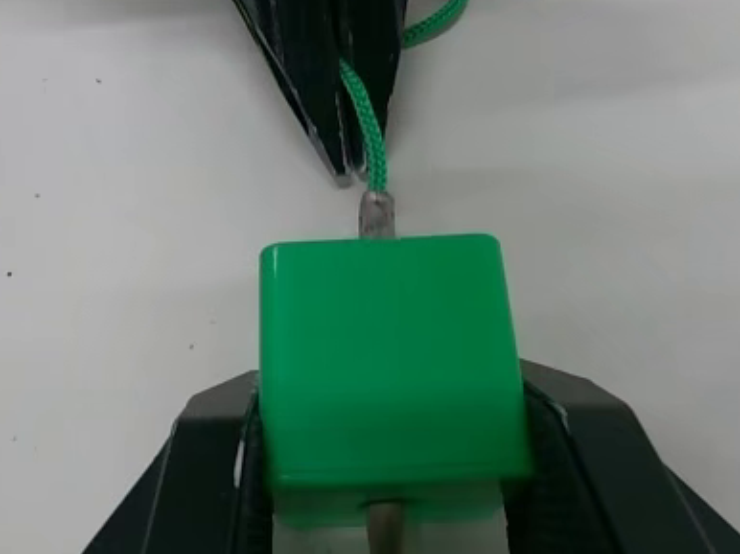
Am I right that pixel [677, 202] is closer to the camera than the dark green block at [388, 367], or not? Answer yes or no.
No

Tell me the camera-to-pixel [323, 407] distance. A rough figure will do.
Close to 3 inches.

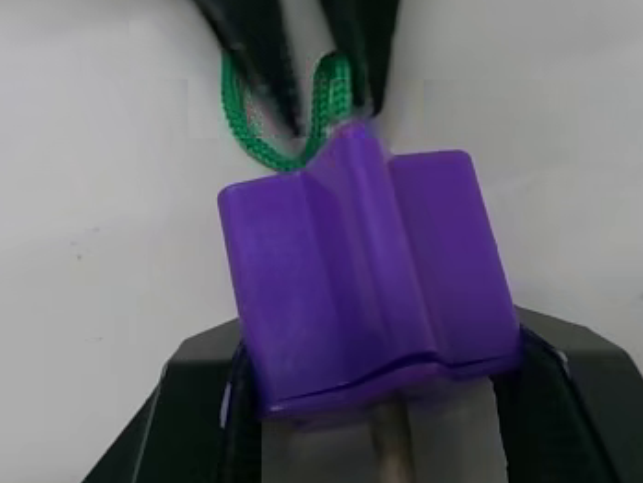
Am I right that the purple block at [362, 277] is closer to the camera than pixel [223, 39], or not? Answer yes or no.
Yes

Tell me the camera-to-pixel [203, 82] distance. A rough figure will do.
Close to 5 inches.

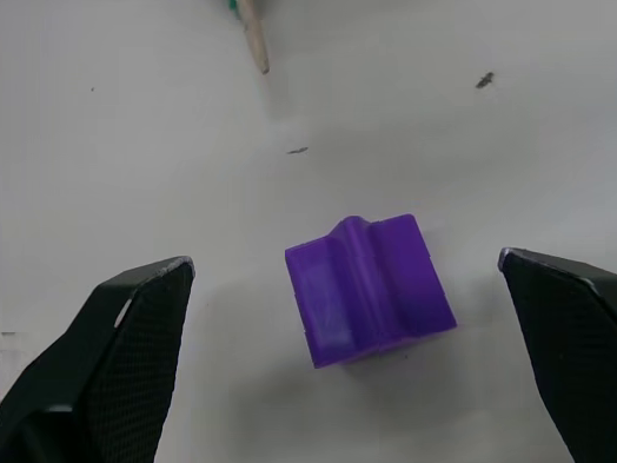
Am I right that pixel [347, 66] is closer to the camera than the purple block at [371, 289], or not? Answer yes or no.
No

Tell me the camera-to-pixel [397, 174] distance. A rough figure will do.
Close to 5 inches.

